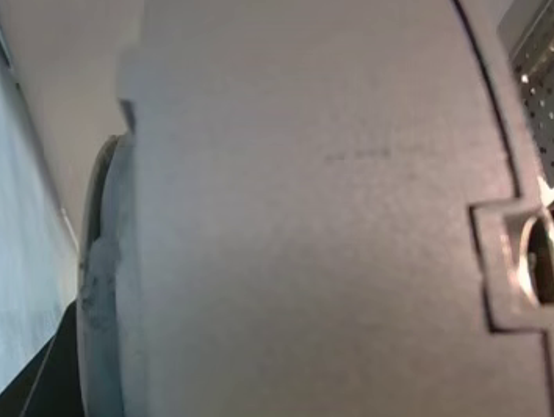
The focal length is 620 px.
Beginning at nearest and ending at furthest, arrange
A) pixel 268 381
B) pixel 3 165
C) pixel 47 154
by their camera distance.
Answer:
pixel 268 381, pixel 3 165, pixel 47 154

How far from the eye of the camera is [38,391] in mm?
68

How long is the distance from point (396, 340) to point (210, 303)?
0.018 meters

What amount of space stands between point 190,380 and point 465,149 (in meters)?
0.035

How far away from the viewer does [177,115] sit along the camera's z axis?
63 millimetres

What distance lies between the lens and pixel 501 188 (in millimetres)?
61

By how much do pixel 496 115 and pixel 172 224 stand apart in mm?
34

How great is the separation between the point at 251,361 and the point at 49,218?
62.7 cm

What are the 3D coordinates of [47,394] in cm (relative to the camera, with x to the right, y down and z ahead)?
(-2.6, 2.1, 6.8)

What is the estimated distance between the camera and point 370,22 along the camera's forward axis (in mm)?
68

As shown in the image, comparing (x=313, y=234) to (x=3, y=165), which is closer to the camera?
(x=313, y=234)

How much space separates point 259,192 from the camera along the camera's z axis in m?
0.061

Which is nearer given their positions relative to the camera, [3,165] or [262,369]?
[262,369]

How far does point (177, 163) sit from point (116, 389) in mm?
25

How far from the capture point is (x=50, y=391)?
68 mm

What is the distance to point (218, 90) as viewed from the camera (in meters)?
0.064

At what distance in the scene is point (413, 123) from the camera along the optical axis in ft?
0.207

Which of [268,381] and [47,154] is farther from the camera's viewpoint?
[47,154]

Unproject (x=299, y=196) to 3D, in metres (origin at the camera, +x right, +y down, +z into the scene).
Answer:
(0.002, -0.001, 0.061)

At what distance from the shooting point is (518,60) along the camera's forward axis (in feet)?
2.118

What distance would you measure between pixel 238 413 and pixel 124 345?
0.047 ft

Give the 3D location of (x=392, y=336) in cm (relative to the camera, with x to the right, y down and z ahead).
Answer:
(1.1, 1.2, 5.8)

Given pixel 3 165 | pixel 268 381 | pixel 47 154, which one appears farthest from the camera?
pixel 47 154
